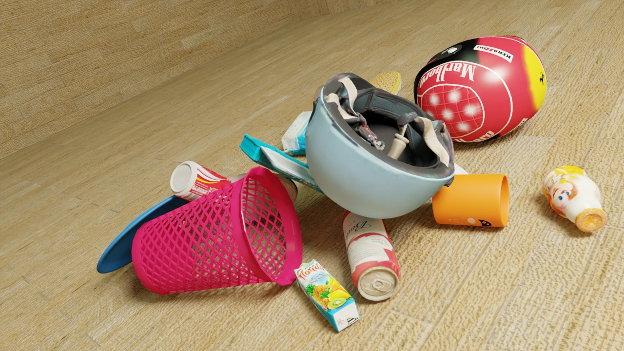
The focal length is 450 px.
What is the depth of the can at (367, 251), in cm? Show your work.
Opposite edges: (363, 216), (378, 301)
Actual size: about 12.7 cm
Size in pixels = sqrt((378 - 363)^2 + (301 - 216)^2) = 86 px
Depth = focal length * actual size / size in pixels = 450 * 12.7 / 86 = 66.5 cm
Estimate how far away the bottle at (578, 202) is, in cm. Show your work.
Opposite edges: (551, 170), (601, 228)
Actual size: about 10.6 cm
Size in pixels = sqrt((601 - 551)^2 + (228 - 170)^2) = 77 px
Depth = focal length * actual size / size in pixels = 450 * 10.6 / 77 = 61.9 cm
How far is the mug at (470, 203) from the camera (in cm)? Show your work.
Opposite edges: (431, 200), (509, 200)
Actual size: about 12.0 cm
Size in pixels = 509 - 431 = 78 px
Depth = focal length * actual size / size in pixels = 450 * 12.0 / 78 = 69.2 cm
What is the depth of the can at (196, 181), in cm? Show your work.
Opposite edges: (177, 166), (221, 187)
Actual size: about 8.7 cm
Size in pixels = sqrt((221 - 177)^2 + (187 - 166)^2) = 49 px
Depth = focal length * actual size / size in pixels = 450 * 8.7 / 49 = 79.9 cm
